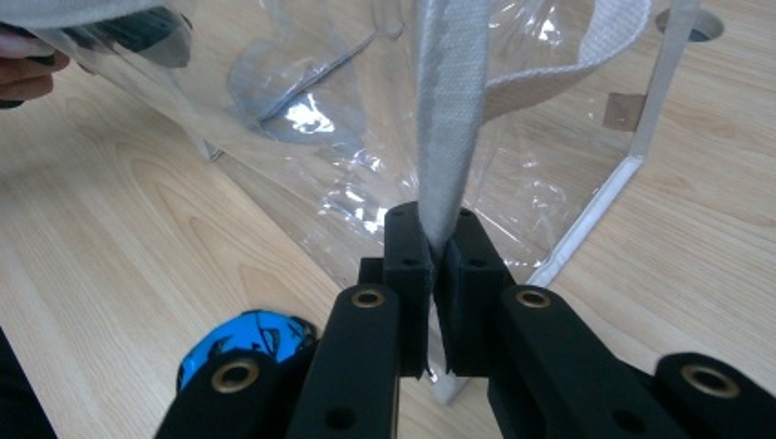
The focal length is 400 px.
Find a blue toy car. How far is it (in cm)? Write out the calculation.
Pixel: (269, 333)
Edges: (184, 359), (307, 324)
Size in pixels = sqrt((307 - 184)**2 + (359 - 324)**2) = 128 px
Physical size ~ 6.4 cm
Distance from the camera = focal length * physical size / size in pixels = 400 * 6.4 / 128 = 20.0 cm
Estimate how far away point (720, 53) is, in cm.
31.5
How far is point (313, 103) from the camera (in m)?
0.326
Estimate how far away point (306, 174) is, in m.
0.288
